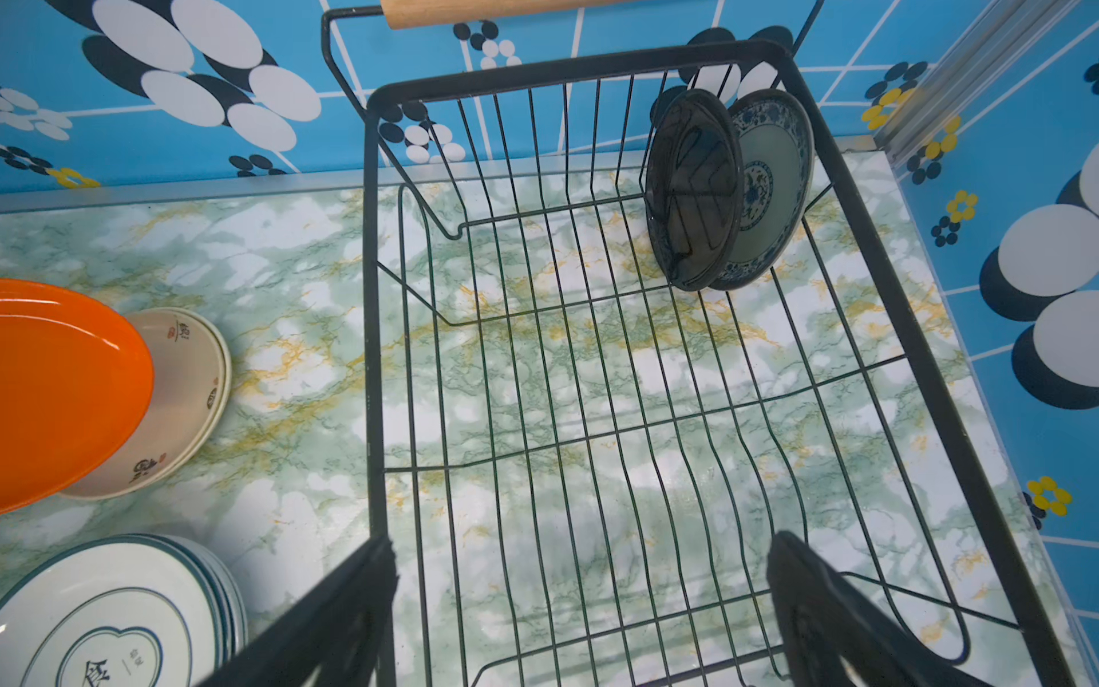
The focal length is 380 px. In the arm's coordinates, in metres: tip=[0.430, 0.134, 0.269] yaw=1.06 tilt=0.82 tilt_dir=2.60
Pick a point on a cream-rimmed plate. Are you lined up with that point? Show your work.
Cream-rimmed plate: at (185, 347)
Going straight down, the gripper lands at: (562, 509)
Offset right in the picture: about -0.348 m
Offset up in the picture: about 0.125 m
Picture right, in the arm's axes = (cos(yaw), sin(yaw)) = (cos(1.06), sin(1.06)) = (0.489, 0.872)
Picture up, in the arm's axes = (-sin(yaw), cos(yaw)) = (-0.872, 0.489)
Move = offset right * picture right + offset up * picture up = -0.348 * (0.489, 0.872) + 0.125 * (-0.872, 0.489) = (-0.279, -0.242) m
Goal = tip + move = (0.430, 0.134) + (-0.279, -0.242) = (0.151, -0.108) m
Length of the move = sqrt((-0.279)^2 + (-0.242)^2) = 0.369 m
Lined up (within 0.02 m)? 0.369 >= 0.02, so no
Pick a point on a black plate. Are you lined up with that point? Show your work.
Black plate: at (696, 165)
Going straight down, the gripper lands at: (562, 509)
Offset right in the picture: about 0.106 m
Offset up in the picture: about 0.253 m
Picture right, in the arm's axes = (cos(yaw), sin(yaw)) = (cos(1.06), sin(1.06)) = (0.489, 0.872)
Picture up, in the arm's axes = (-sin(yaw), cos(yaw)) = (-0.872, 0.489)
Move = offset right * picture right + offset up * picture up = 0.106 * (0.489, 0.872) + 0.253 * (-0.872, 0.489) = (-0.169, 0.216) m
Goal = tip + move = (0.430, 0.134) + (-0.169, 0.216) = (0.261, 0.350) m
Length of the move = sqrt((-0.169)^2 + 0.216^2) = 0.274 m
Lined up (within 0.02 m)? 0.274 >= 0.02, so no
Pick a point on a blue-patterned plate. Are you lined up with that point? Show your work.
Blue-patterned plate: at (773, 127)
Going straight down, the gripper lands at: (562, 509)
Offset right in the picture: about 0.157 m
Offset up in the picture: about 0.262 m
Picture right, in the arm's axes = (cos(yaw), sin(yaw)) = (cos(1.06), sin(1.06)) = (0.489, 0.872)
Picture up, in the arm's axes = (-sin(yaw), cos(yaw)) = (-0.872, 0.489)
Move = offset right * picture right + offset up * picture up = 0.157 * (0.489, 0.872) + 0.262 * (-0.872, 0.489) = (-0.152, 0.265) m
Goal = tip + move = (0.430, 0.134) + (-0.152, 0.265) = (0.278, 0.399) m
Length of the move = sqrt((-0.152)^2 + 0.265^2) = 0.305 m
Lined up (within 0.02 m)? 0.305 >= 0.02, so no
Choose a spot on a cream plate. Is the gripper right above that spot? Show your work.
Cream plate: at (150, 645)
Going straight down, the gripper lands at: (562, 509)
Offset right in the picture: about -0.286 m
Offset up in the picture: about -0.082 m
Picture right, in the arm's axes = (cos(yaw), sin(yaw)) = (cos(1.06), sin(1.06)) = (0.489, 0.872)
Picture up, in the arm's axes = (-sin(yaw), cos(yaw)) = (-0.872, 0.489)
Move = offset right * picture right + offset up * picture up = -0.286 * (0.489, 0.872) + (-0.082) * (-0.872, 0.489) = (-0.068, -0.289) m
Goal = tip + move = (0.430, 0.134) + (-0.068, -0.289) = (0.362, -0.155) m
Length of the move = sqrt((-0.068)^2 + (-0.289)^2) = 0.297 m
Lined up (within 0.02 m)? 0.297 >= 0.02, so no
